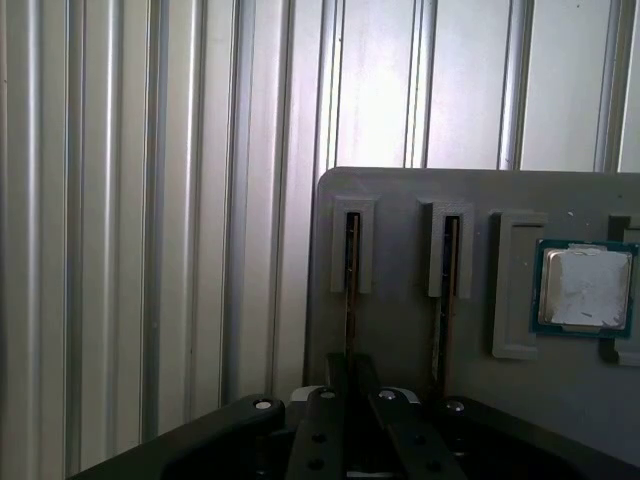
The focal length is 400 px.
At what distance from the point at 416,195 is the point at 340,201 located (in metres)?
0.03

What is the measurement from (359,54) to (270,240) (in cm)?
9.0

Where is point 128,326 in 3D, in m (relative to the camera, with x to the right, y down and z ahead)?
(-0.092, 0.040, 0.189)

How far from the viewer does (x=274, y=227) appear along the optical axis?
0.586ft

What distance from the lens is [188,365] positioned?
0.614ft

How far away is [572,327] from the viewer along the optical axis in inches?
5.95

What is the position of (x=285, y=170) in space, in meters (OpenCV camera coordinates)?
(-0.016, -0.033, 0.176)

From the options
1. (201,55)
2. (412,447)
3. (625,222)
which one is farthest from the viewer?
(201,55)

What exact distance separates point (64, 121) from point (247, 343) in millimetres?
136

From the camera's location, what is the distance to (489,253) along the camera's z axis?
0.16 meters

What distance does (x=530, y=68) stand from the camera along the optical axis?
0.537 feet

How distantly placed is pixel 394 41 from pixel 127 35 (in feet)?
0.40

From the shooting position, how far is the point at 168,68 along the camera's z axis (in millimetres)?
179

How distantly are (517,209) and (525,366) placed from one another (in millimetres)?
66

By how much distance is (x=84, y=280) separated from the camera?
19.0 cm

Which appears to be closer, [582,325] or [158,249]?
[582,325]

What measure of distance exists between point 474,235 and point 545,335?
0.169ft

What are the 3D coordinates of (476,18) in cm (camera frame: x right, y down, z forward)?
(6.6, -9.5, 16.5)

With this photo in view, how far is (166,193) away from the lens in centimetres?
18.3

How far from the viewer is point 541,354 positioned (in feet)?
0.53

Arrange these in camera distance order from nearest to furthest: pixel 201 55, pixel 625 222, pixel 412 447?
pixel 412 447, pixel 625 222, pixel 201 55

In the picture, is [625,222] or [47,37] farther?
[47,37]

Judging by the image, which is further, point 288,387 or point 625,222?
point 288,387
